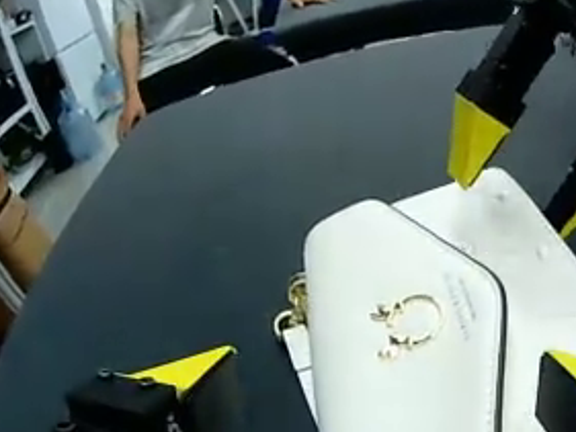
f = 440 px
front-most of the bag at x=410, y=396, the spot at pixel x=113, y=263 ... bag at x=410, y=396
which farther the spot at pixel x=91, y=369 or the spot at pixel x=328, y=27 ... spot at pixel x=328, y=27
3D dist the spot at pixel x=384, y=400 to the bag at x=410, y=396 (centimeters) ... 1.1
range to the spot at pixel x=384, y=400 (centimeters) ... 15.5
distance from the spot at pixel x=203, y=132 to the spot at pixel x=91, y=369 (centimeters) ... 37.5
